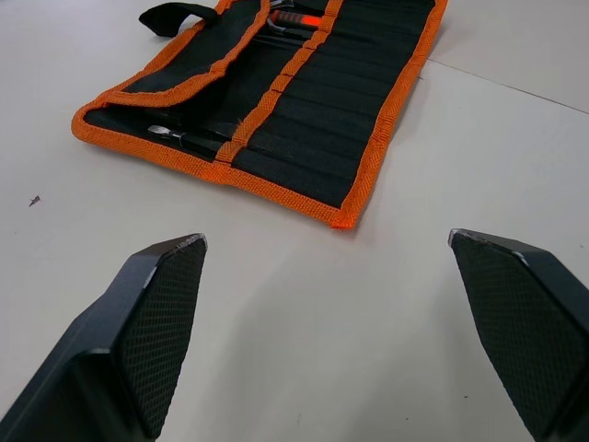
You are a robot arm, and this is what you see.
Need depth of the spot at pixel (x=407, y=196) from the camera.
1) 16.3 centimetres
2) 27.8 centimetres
1

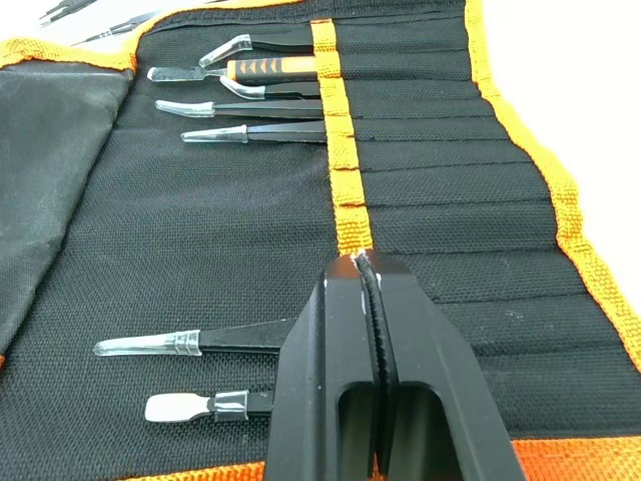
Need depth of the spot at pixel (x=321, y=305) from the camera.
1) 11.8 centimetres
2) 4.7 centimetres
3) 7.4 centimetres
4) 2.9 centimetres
3

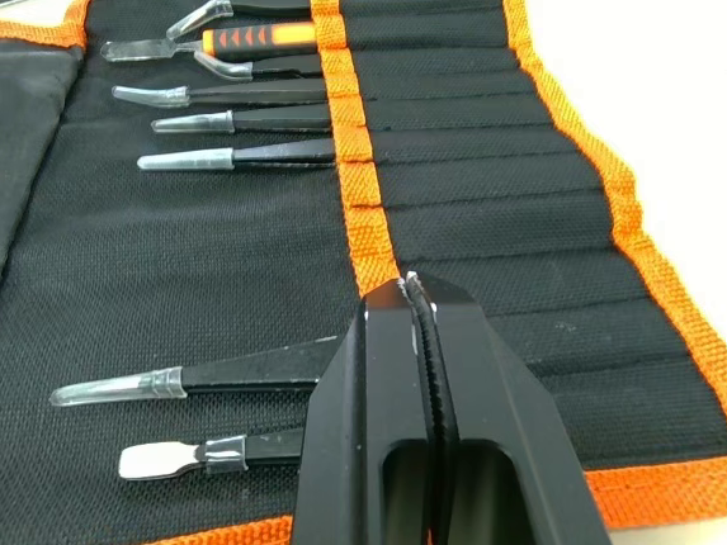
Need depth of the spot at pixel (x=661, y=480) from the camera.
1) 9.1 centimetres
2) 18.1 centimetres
1

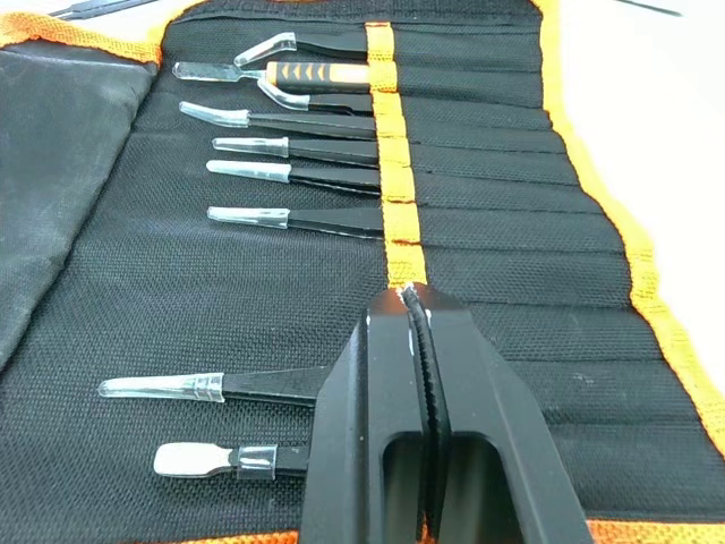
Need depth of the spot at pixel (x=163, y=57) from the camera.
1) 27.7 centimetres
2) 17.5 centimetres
2

